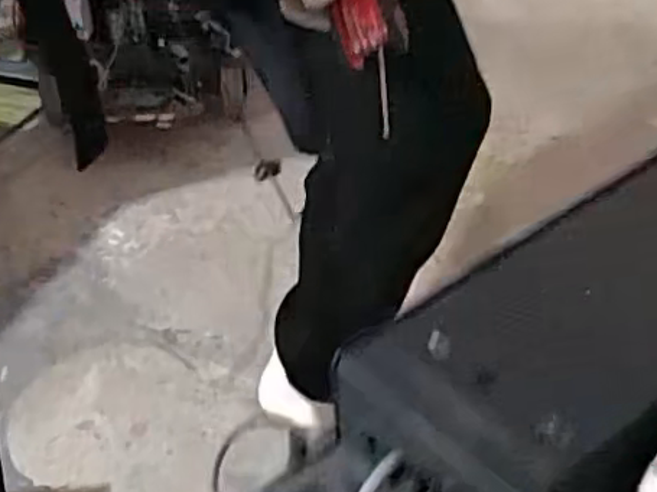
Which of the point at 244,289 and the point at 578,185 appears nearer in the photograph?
the point at 244,289

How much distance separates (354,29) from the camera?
0.454 metres

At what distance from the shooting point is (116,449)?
100.2cm

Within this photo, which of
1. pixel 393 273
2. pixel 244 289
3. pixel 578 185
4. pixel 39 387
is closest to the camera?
pixel 393 273

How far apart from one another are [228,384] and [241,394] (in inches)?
1.04

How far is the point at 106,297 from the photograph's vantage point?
4.003ft

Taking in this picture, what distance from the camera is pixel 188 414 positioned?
1037mm

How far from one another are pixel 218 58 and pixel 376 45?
1112mm

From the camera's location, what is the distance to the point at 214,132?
1459 mm

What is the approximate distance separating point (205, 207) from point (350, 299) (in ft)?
2.280

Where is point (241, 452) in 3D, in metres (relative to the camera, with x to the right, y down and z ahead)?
(-0.103, 0.245, 0.976)

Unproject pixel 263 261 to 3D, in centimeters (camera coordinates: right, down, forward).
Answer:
(-10.3, 2.5, 130.2)

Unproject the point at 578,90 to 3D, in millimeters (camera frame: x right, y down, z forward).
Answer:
(567, -355, 1973)

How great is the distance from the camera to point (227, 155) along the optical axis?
1.425m

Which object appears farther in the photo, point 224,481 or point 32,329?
point 32,329

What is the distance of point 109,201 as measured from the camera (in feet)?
4.577

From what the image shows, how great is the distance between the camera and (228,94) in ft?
4.920

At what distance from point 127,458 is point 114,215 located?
1.673ft

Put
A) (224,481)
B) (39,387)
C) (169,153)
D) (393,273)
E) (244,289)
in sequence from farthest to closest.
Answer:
1. (169,153)
2. (244,289)
3. (39,387)
4. (224,481)
5. (393,273)

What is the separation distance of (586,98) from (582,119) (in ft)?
0.184

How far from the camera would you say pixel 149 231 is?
137.2cm

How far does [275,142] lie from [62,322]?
1.341 ft

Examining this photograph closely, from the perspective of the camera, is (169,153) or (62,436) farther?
(169,153)
